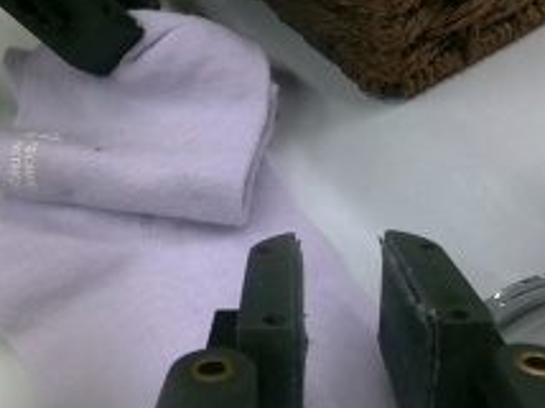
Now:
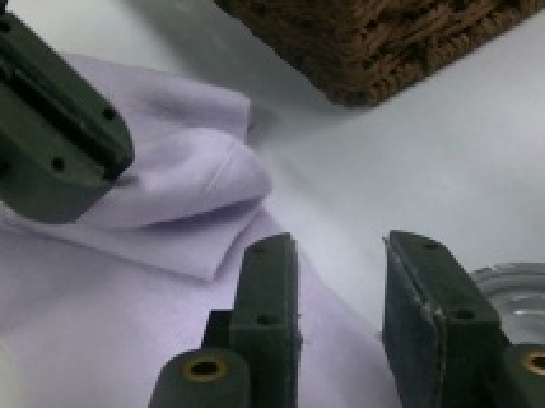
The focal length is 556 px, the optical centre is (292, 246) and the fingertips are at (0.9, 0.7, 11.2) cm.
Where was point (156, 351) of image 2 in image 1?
[172, 349]
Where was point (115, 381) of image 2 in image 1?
[125, 379]
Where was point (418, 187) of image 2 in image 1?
[458, 186]
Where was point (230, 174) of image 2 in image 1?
[258, 168]
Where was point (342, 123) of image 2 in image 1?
[375, 116]
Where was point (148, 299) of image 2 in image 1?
[166, 294]
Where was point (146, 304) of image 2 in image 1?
[163, 300]
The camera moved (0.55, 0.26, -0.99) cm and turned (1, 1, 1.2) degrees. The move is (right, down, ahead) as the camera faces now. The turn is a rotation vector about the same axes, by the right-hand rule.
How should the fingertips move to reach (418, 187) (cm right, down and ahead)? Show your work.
Match in image 1: (458, 186)
Lens distortion: small
Without the rotation = (458, 186) rotated by (-1, -1, -1.2) degrees = (446, 193)
Shift in x = 446 - 418 = 28 px
Pixels from centre = 446 - 292 = 154 px
Depth = (focal length * move right - pixels from centre * move ahead) / shift = (556 * 0.55 - 154 * (-0.99)) / 28 = (305.8 - (-152.46)) / 28 = 458.26 / 28 = 16.4 cm
Right of the camera = (x - centre x) * depth / focal length = (418 - 292) * 16.4 / 556 = 3.7 cm
Down from the camera = (y - centre y) * depth / focal length = (187 - 246) * 16.4 / 556 = -1.7 cm
From the fingertips = (right, down, depth) - fingertips = (3.7, -1.7, 16.4) - (0.9, 0.7, 11.2) = (2.8, -2.4, 5.2) cm
Would closing now pinch that exact spot? no
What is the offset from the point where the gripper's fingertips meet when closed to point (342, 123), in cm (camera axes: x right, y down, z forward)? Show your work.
Match in image 1: (375, 116)
Lens distortion: small
Without the rotation = (375, 116) rotated by (-1, -1, -1.2) degrees = (362, 125)
Shift in x = 362 - 342 = 20 px
Pixels from centre = 362 - 292 = 70 px
Depth = (focal length * move right - pixels from centre * move ahead) / shift = (556 * 0.55 - 70 * (-0.99)) / 20 = (305.8 - (-69.3)) / 20 = 375.1 / 20 = 18.8 cm
Right of the camera = (x - centre x) * depth / focal length = (342 - 292) * 18.8 / 556 = 1.7 cm
Down from the camera = (y - centre y) * depth / focal length = (123 - 246) * 18.8 / 556 = -4.2 cm
From the fingertips = (right, down, depth) - fingertips = (1.7, -4.2, 18.8) - (0.9, 0.7, 11.2) = (0.8, -4.9, 7.6) cm
Would closing now pinch that exact spot? no
